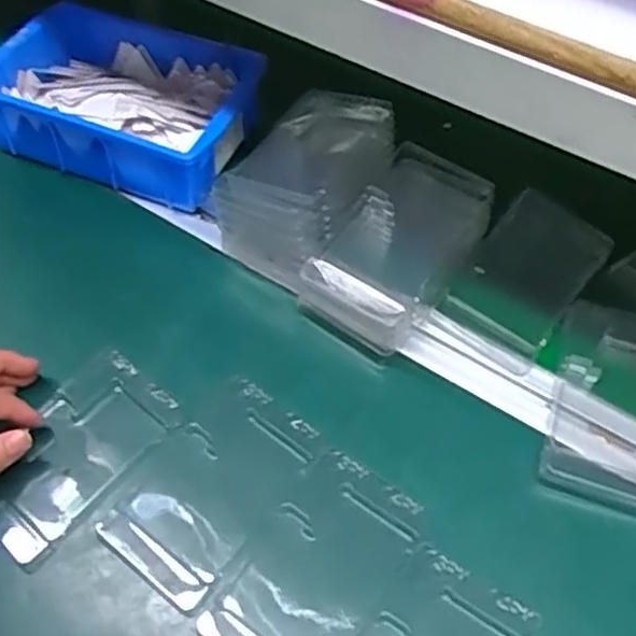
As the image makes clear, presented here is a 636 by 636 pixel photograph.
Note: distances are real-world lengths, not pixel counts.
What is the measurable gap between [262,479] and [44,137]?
298 mm

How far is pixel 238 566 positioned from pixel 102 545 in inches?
2.98

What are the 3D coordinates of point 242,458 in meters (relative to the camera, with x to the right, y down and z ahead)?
(-0.045, 0.083, 0.447)

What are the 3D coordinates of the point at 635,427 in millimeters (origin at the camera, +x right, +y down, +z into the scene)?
(193, 67, 470)

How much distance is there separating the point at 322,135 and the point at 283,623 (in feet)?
1.018

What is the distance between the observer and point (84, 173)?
0.556 metres

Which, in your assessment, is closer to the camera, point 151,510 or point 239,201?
point 151,510

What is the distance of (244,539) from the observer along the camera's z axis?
426mm

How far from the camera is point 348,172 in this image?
1.576 ft

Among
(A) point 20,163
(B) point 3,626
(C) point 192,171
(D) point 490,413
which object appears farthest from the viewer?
(A) point 20,163

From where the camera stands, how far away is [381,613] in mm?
402

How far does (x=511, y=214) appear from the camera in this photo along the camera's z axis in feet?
1.730

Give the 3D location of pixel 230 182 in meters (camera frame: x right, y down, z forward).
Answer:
(-0.059, -0.092, 0.501)

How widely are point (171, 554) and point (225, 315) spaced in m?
0.160

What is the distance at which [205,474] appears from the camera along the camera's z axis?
0.443m

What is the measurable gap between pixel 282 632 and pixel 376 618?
0.049 metres

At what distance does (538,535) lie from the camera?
43.7 centimetres

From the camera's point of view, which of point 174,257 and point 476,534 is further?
point 174,257

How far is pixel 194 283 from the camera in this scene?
0.516 metres

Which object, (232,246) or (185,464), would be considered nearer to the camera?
(185,464)

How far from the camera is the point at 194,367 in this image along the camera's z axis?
483 mm

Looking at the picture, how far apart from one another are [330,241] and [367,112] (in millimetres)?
96

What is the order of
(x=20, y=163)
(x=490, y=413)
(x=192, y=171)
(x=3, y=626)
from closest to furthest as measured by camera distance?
(x=3, y=626), (x=490, y=413), (x=192, y=171), (x=20, y=163)
